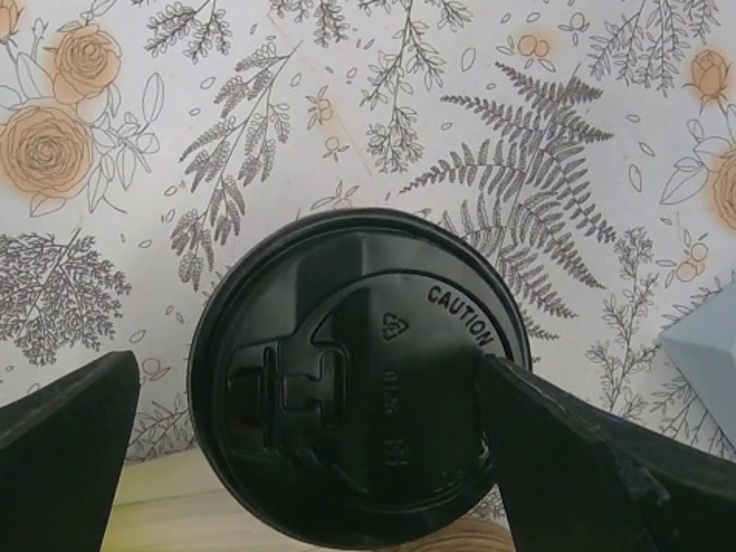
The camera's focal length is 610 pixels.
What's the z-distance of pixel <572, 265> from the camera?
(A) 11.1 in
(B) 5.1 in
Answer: A
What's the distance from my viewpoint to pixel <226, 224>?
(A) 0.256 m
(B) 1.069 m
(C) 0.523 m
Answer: A
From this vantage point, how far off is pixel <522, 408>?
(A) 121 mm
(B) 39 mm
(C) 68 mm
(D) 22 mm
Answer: A
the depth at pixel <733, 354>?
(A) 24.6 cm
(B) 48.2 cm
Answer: A
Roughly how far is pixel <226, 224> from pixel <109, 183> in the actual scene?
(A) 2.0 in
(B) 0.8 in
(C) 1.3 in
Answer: A
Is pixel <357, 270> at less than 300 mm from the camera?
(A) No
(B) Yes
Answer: B
